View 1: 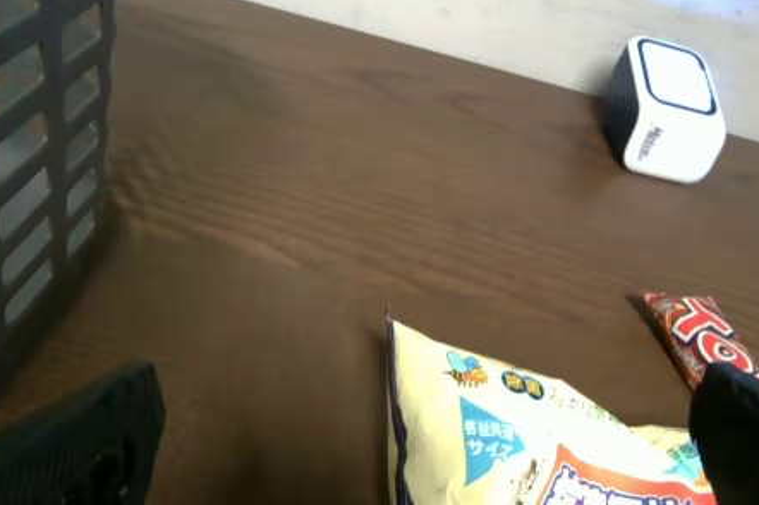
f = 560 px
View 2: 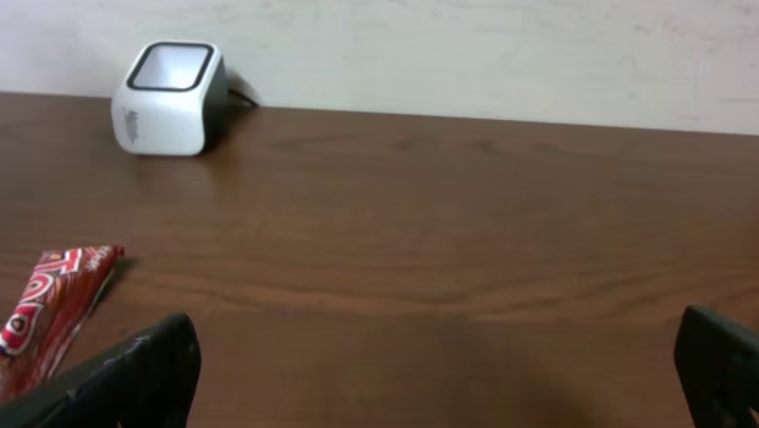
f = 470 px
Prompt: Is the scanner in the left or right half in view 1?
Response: right

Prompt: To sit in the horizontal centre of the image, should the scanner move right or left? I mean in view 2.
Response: right

